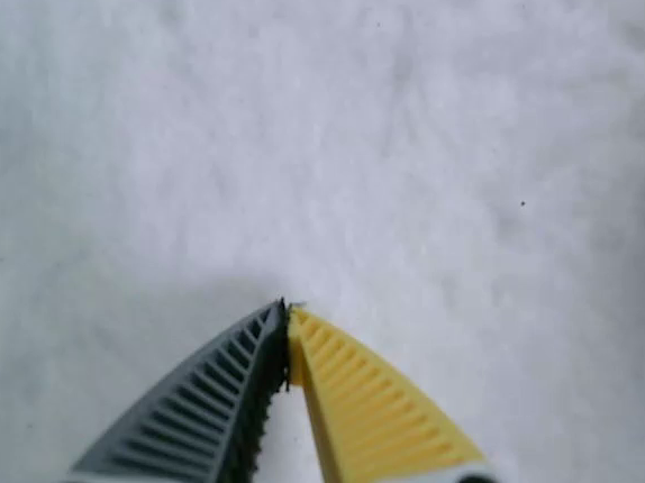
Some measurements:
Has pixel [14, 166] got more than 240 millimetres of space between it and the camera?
nope
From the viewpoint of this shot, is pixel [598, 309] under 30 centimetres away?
yep
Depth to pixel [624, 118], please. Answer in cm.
14.1 centimetres
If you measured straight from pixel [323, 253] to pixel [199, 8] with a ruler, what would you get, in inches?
3.3 inches
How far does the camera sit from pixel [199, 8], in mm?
154 millimetres
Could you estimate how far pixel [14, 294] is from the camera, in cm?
14.8 centimetres
